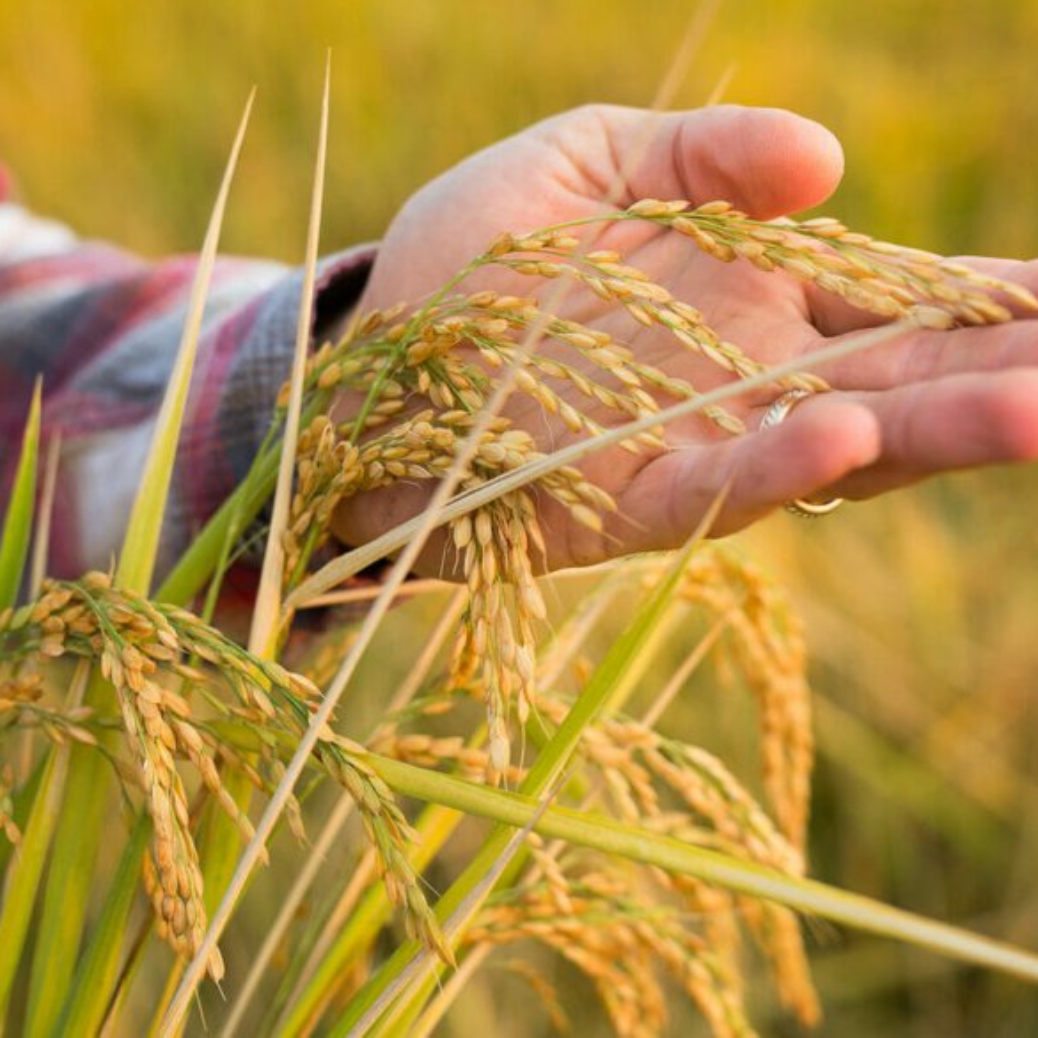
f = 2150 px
How far off is the silver ring near [779, 417] from the green leaf near [173, 403] in centimeters? Tell me briefly.
Best guess: 12.2cm.
